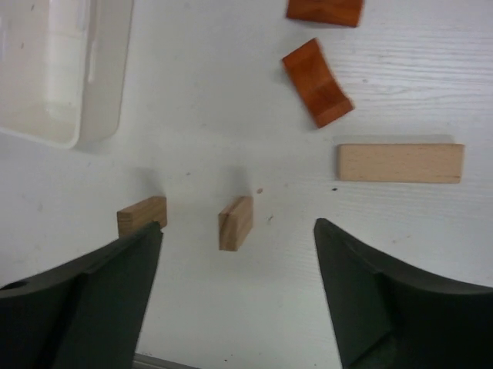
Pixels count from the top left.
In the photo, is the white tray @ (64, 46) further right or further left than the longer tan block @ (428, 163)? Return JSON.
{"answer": "left"}
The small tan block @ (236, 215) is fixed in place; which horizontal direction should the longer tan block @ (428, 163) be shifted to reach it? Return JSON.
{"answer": "left"}
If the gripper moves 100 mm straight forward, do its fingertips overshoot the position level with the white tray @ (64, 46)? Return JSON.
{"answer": false}
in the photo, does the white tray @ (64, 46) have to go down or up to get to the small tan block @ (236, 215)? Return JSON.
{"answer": "down"}
